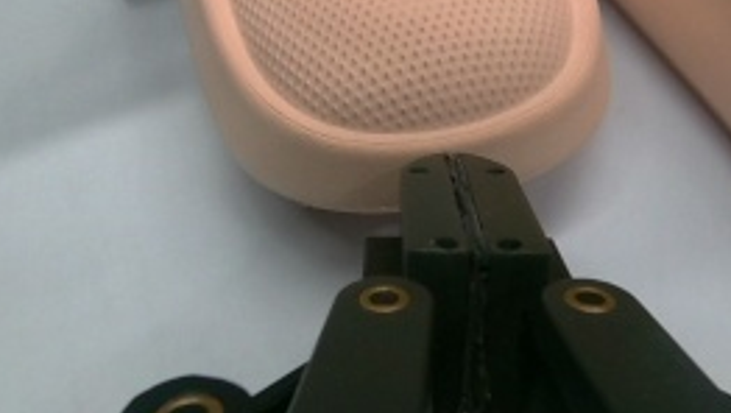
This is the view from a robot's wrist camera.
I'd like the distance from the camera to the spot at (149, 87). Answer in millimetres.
161 millimetres
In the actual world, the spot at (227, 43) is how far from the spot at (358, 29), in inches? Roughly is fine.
1 inch
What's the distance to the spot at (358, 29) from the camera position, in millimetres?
108 millimetres
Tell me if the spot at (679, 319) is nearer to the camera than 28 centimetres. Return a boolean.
true
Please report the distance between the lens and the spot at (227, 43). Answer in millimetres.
110 millimetres
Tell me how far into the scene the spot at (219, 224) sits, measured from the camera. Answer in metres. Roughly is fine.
0.14 metres
